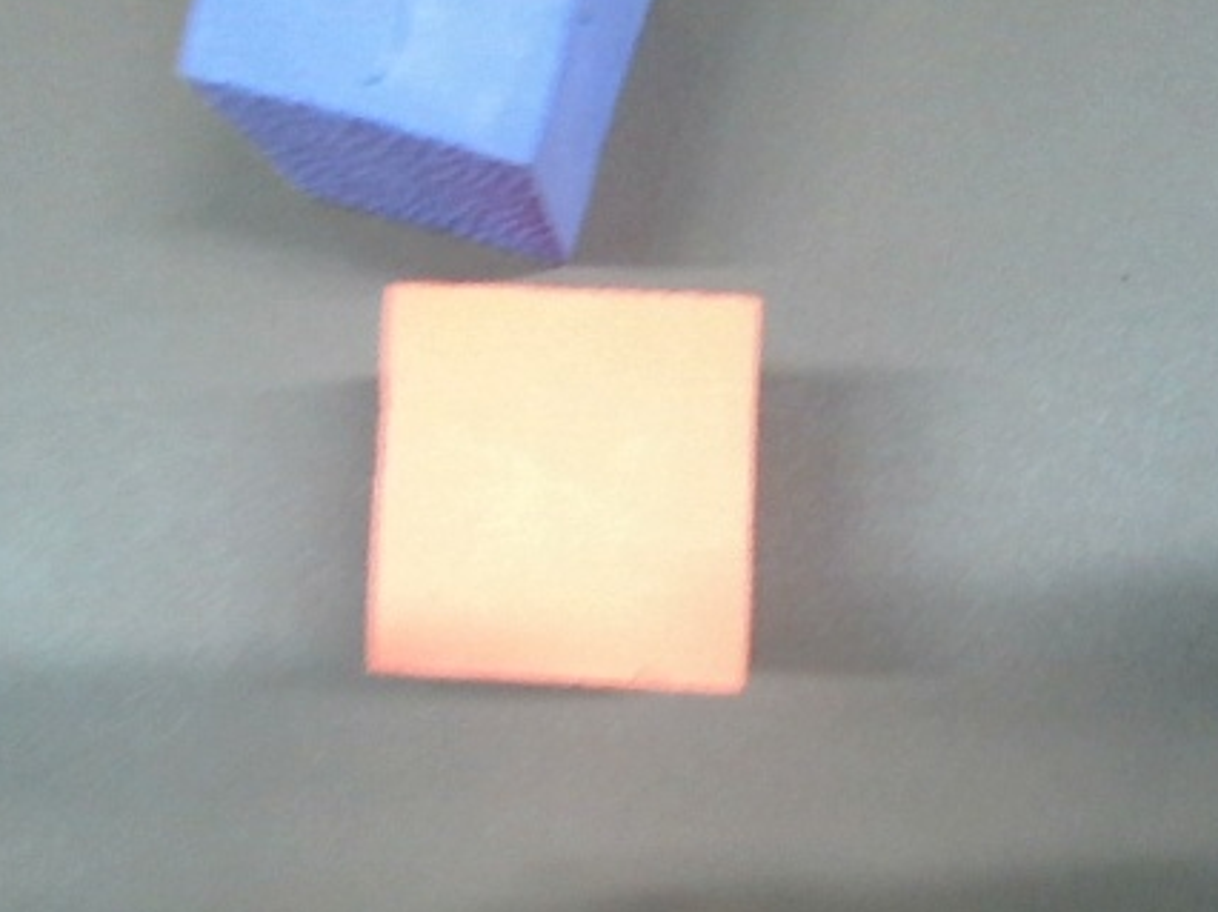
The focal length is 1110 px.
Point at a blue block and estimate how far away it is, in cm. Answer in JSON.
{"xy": [427, 72], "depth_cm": 17.2}
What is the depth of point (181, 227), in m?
0.234
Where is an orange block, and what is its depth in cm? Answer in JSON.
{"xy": [567, 430], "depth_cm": 17.2}
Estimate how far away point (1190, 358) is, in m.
0.225
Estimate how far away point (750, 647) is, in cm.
23.1
